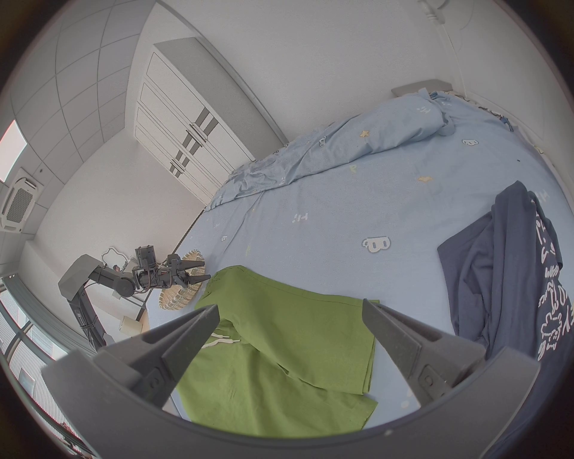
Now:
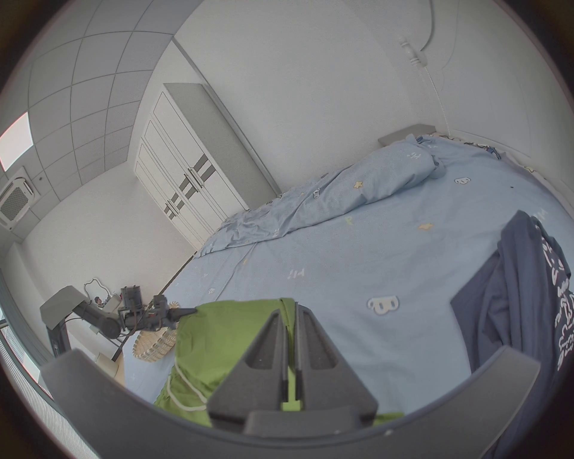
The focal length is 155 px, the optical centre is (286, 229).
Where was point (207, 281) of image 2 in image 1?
[219, 230]
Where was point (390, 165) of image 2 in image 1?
[398, 116]
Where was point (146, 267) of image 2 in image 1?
[159, 227]
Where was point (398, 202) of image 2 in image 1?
[403, 154]
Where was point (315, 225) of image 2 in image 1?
[320, 173]
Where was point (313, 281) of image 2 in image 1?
[315, 223]
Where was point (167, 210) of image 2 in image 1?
[172, 169]
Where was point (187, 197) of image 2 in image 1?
[192, 153]
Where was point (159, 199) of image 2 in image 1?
[163, 159]
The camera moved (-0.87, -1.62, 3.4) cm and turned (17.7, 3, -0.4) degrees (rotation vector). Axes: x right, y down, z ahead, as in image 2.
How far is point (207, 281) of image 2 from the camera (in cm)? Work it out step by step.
Same point in image 1: (219, 230)
Lens distortion: too large to triangulate
Depth by eye ~ 67.4 cm
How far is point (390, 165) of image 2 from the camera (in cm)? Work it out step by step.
Same point in image 1: (398, 116)
Lens distortion: too large to triangulate
Depth by eye ~ 43.9 cm
